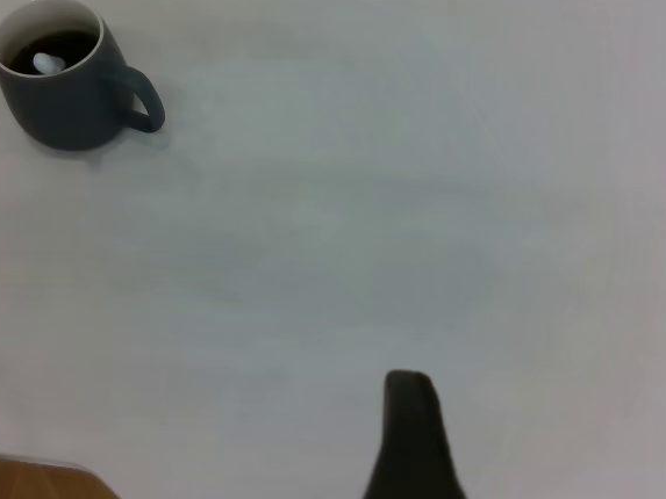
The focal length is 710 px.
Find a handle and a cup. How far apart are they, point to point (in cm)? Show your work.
Handle: at (127, 76), depth ~ 52.4 cm
Cup: at (72, 109), depth ~ 52.4 cm
Difference in the image plane ~ 4.7 cm
Depth difference = 52.4 - 52.4 = 0.0 cm
Distance = sqrt(difference in the image plane**2 + depth difference**2) = sqrt(4.7**2 + 0.0**2) = 4.7 cm
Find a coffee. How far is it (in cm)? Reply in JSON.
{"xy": [72, 46], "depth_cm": 54.5}
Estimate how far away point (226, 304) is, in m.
0.501
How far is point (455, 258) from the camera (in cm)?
52.0
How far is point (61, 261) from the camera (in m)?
0.517
